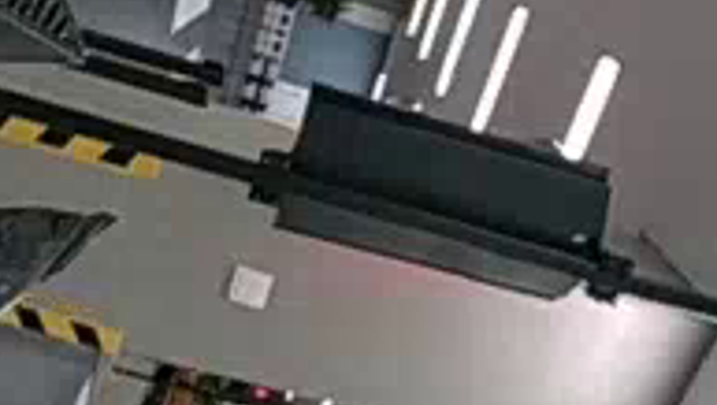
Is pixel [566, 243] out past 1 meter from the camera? yep
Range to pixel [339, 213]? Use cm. 170.2 centimeters, roughly.
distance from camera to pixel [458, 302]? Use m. 2.529 meters from the camera.
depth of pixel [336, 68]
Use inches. It's 480.9 inches away.
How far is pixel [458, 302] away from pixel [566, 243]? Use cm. ~81.7 centimeters
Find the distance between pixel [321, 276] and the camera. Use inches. Somewhere near 98.3 inches.
